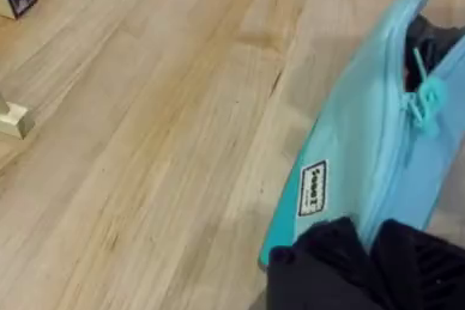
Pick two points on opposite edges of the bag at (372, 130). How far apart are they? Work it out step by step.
Actual size ≈ 8.5 cm
Edge pixels: (320, 108), (450, 164)
Size in the image = √((450 − 320)² + (164 − 108)²) = 142 px
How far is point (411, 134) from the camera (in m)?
0.216
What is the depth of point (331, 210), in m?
0.226
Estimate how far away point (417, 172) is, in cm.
21.7
